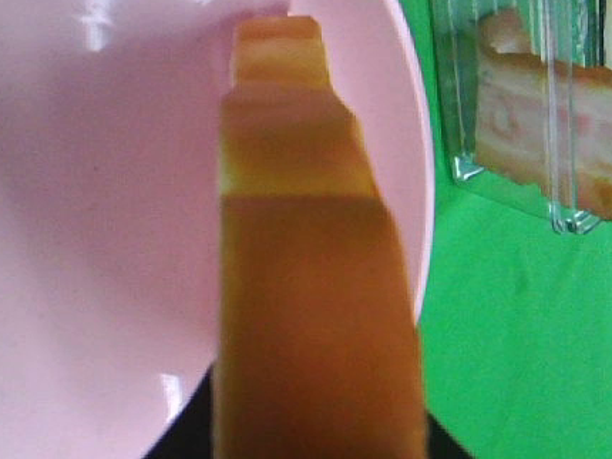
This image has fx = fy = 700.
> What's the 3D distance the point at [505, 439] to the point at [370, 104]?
202 mm
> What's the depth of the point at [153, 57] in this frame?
161 mm
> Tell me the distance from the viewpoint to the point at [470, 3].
217 mm
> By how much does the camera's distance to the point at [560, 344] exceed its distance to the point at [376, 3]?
171 mm
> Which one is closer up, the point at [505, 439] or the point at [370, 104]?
the point at [370, 104]
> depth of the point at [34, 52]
145 mm
